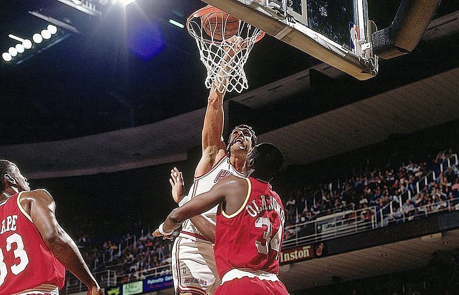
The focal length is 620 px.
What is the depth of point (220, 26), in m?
5.484
